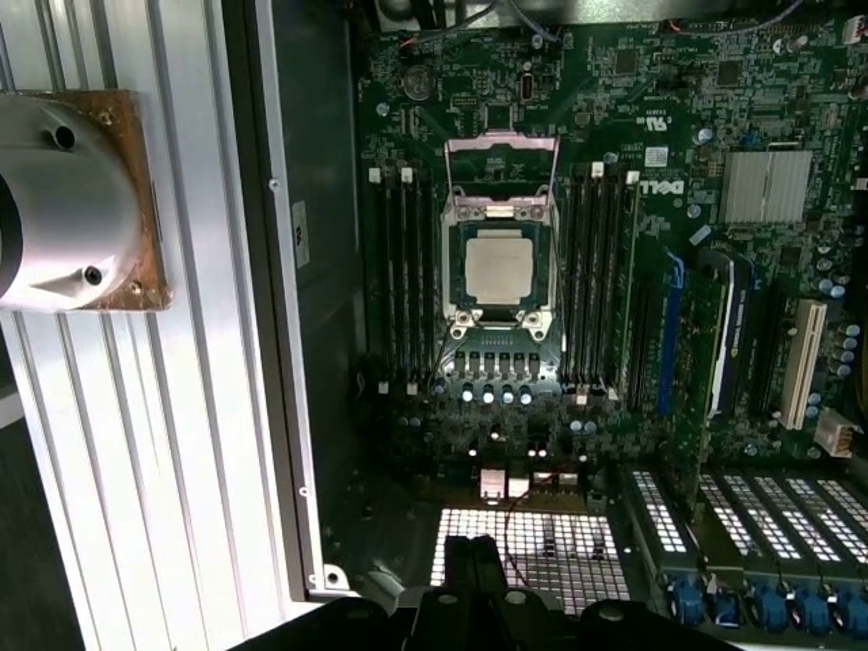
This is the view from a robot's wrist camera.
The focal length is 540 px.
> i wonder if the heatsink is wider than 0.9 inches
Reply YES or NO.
YES
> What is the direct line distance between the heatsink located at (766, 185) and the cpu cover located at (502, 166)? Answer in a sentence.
A string stretched from the heatsink to the cpu cover would measure 6.2 inches.
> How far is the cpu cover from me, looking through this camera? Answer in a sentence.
From the lens, the cpu cover is about 13.3 inches away.
